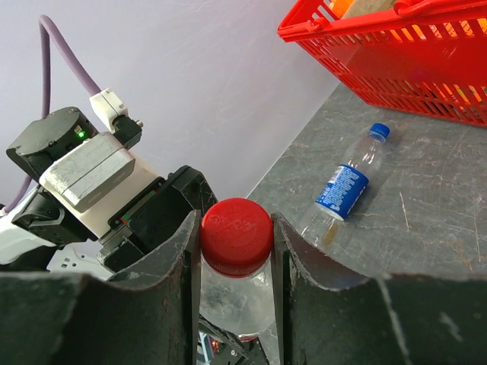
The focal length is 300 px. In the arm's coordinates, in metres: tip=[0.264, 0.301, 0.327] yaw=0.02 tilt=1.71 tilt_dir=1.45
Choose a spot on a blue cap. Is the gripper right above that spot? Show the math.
Blue cap: at (378, 131)
Spot straight below the gripper: below the image
Error right in the image ≈ 0.067 m
Error up in the image ≈ 0.328 m
Image right, in the arm's axes = (cos(yaw), sin(yaw)) = (cos(0.02), sin(0.02)) = (1.000, 0.020)
Image up, in the arm's axes = (-sin(yaw), cos(yaw)) = (-0.020, 1.000)
Move = error right · image right + error up · image up = 0.067 · (1.000, 0.020) + 0.328 · (-0.020, 1.000) = (0.060, 0.329) m
New position = tip + move = (0.264, 0.301) + (0.060, 0.329) = (0.324, 0.630) m
Distance to move = √(0.060² + 0.329²) = 0.334 m
Lined up (within 0.02 m)? 0.334 ≥ 0.02, so no
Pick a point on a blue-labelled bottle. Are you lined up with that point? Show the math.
Blue-labelled bottle: at (342, 190)
Spot straight below the gripper: below the image
Error right in the image ≈ -0.025 m
Error up in the image ≈ 0.249 m
Image right, in the arm's axes = (cos(yaw), sin(yaw)) = (cos(0.02), sin(0.02)) = (1.000, 0.020)
Image up, in the arm's axes = (-sin(yaw), cos(yaw)) = (-0.020, 1.000)
Move = error right · image right + error up · image up = -0.025 · (1.000, 0.020) + 0.249 · (-0.020, 1.000) = (-0.030, 0.248) m
New position = tip + move = (0.264, 0.301) + (-0.030, 0.248) = (0.234, 0.549) m
Distance to move = √((-0.030)² + 0.248²) = 0.250 m
Lined up (within 0.02 m)? 0.250 ≥ 0.02, so no
